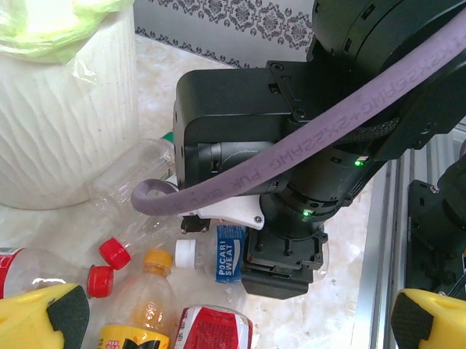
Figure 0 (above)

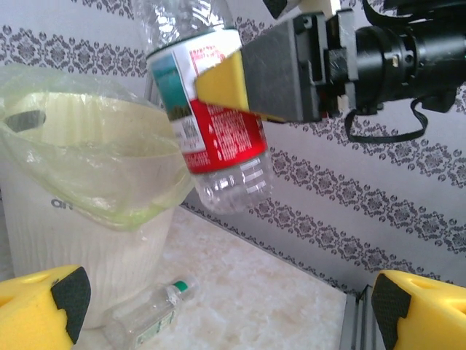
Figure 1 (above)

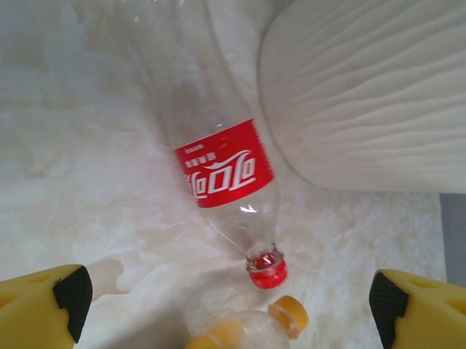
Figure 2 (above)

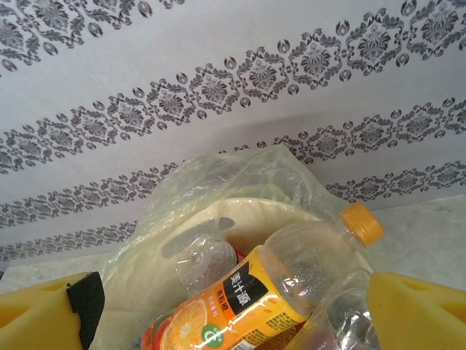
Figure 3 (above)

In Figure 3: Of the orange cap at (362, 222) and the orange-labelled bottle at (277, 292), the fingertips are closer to the orange-labelled bottle.
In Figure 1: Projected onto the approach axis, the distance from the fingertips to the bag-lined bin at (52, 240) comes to 203 millimeters.
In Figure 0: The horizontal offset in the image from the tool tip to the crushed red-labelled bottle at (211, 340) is 23 millimeters to the left.
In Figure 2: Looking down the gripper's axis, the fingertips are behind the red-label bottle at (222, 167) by 98 millimeters.
